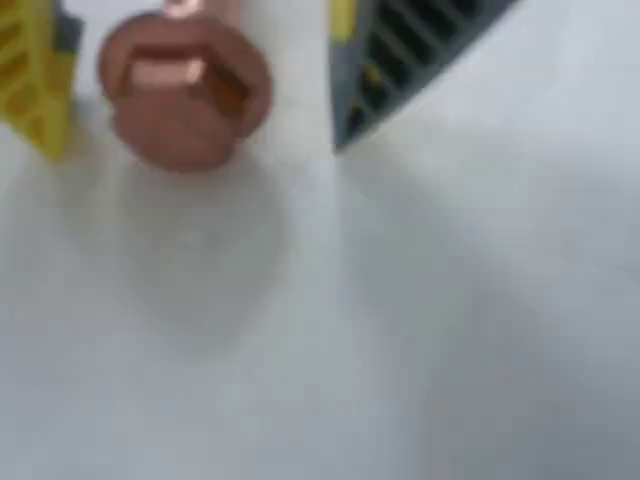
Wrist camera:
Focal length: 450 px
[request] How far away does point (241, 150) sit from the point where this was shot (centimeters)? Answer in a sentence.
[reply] In camera coordinates, point (241, 150) has a depth of 11.6 cm.
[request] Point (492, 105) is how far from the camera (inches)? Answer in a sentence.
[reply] In camera coordinates, point (492, 105) has a depth of 4.4 in.
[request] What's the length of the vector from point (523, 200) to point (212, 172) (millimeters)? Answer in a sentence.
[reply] The estimated distance from point (212, 172) to point (523, 200) is 83 mm.
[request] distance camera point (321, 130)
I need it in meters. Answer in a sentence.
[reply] The camera is separated from point (321, 130) by 0.115 m.
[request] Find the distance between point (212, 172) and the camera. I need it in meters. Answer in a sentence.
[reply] The camera is separated from point (212, 172) by 0.119 m.
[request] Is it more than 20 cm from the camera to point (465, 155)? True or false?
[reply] False.
